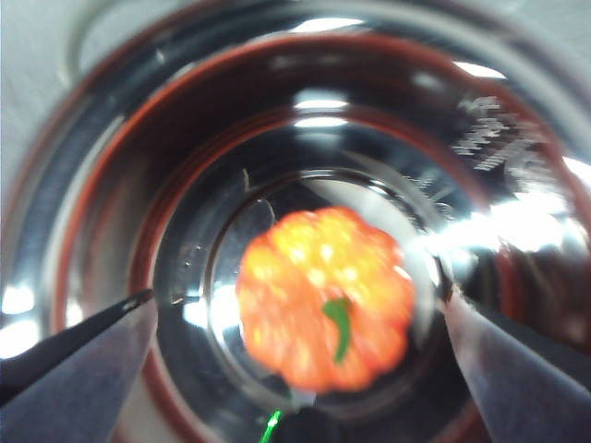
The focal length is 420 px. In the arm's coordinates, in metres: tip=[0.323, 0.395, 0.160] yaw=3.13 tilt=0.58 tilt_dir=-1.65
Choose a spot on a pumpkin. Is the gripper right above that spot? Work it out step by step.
Pumpkin: pixel (323, 295)
Going straight down, the gripper lands at: (298, 301)
Gap right in the picture ≈ 0.010 m
Gap up in the picture ≈ 0.002 m
Picture right, in the arm's axes = (cos(yaw), sin(yaw)) = (cos(3.13), sin(3.13)) = (-1.000, 0.012)
Picture up, in the arm's axes = (-sin(yaw), cos(yaw)) = (-0.012, -1.000)
Move = gap right × picture right + gap up × picture up = 0.010 × (-1.000, 0.012) + 0.002 × (-0.012, -1.000) = (-0.010, -0.002) m
Target = tip + move = (0.323, 0.395) + (-0.010, -0.002) = (0.313, 0.393) m
Length of the move = √((-0.010)² + (-0.002)²) = 0.010 m
Lined up (within 0.02 m)? 0.010 < 0.02, so yes
